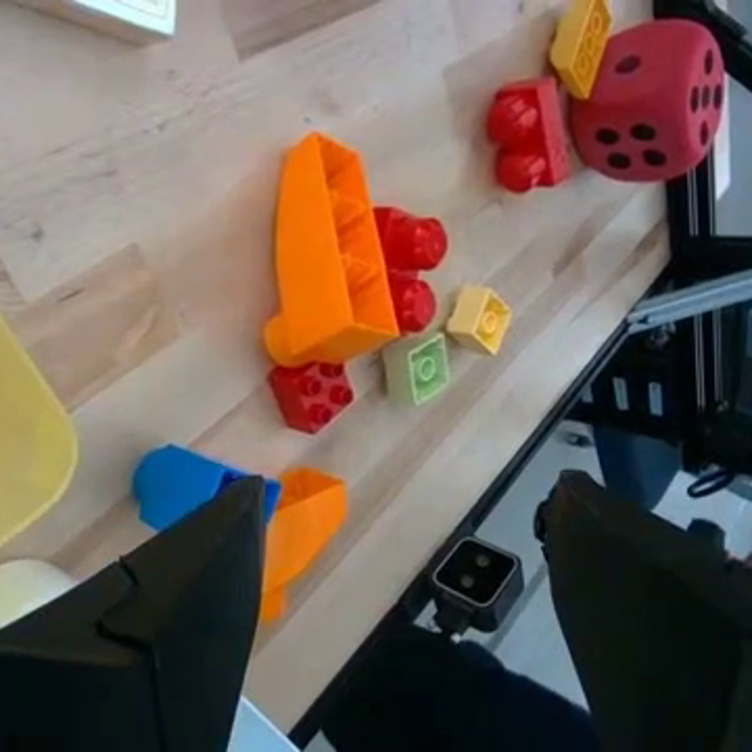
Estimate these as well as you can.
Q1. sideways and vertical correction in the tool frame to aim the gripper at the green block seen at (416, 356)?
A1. 1.2 inches right, then 2.3 inches down

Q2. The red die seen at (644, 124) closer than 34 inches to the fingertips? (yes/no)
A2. Yes

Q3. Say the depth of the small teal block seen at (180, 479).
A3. 10.0 inches

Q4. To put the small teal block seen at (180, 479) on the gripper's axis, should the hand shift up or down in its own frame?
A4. Down

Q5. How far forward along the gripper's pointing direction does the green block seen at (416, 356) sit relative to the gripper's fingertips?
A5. 10.3 inches

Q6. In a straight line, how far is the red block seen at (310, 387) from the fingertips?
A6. 8.2 inches

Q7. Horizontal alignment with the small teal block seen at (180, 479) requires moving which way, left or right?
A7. Left

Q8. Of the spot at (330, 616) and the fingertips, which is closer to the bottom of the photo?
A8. The spot at (330, 616)

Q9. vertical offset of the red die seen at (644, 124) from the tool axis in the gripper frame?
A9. 2.5 inches up

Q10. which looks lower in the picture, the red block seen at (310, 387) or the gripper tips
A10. The gripper tips

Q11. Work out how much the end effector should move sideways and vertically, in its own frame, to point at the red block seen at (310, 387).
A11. 1.0 inches left, then 2.2 inches down

